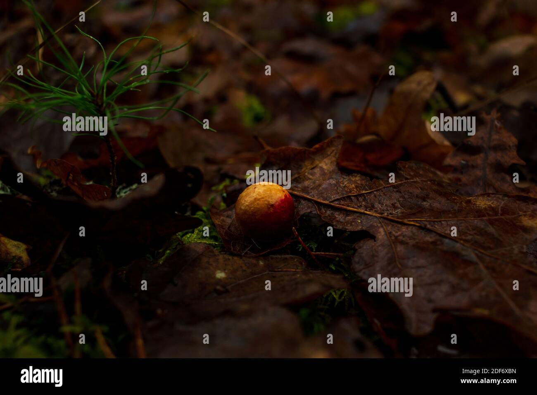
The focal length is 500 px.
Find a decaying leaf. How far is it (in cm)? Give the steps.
Position in the image: (405, 121)
Opposite edges: (354, 112), (451, 147)
Size in the image = √((451 − 354)² + (147 − 112)²) = 103 px
Real size ≈ 4.1 cm
Depth = focal length × real size ÷ size in the image = 500 × 4.1 ÷ 103 = 19.9 cm
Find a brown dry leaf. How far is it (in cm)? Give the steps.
Position in the image: (241, 305)
Opposite edges: (129, 280), (359, 323)
Size in the image = √((359 − 129)² + (323 − 280)²) = 234 px
Real size ≈ 5.6 cm
Depth = focal length × real size ÷ size in the image = 500 × 5.6 ÷ 234 = 12.0 cm
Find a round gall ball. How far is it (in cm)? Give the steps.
Position in the image: (264, 211)
Opposite edges: (235, 209), (293, 213)
Size in the image = √((293 − 235)² + (213 − 209)²) = 58 px
Real size ≈ 1.7 cm
Depth = focal length × real size ÷ size in the image = 500 × 1.7 ÷ 58 = 14.7 cm
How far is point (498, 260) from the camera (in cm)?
12.7
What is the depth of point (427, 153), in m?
0.185
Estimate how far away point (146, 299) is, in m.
0.123
